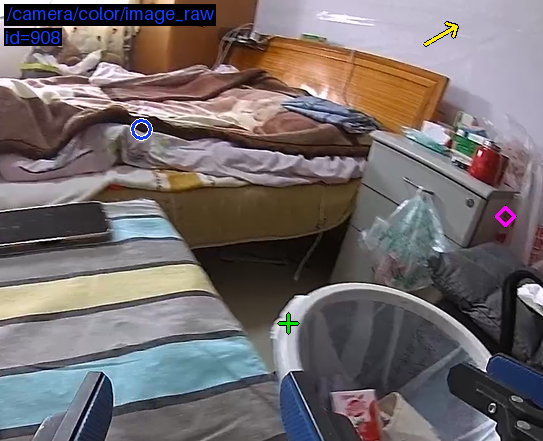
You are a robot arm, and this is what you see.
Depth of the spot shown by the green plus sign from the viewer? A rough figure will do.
319 mm
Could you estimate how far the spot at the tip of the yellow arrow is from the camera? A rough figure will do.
1274 mm
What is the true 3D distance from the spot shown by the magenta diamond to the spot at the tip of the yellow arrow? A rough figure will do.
800 mm
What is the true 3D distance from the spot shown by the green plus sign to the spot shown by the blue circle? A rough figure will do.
771 mm
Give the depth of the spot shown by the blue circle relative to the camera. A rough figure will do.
931 mm
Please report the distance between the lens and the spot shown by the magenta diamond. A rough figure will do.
998 mm
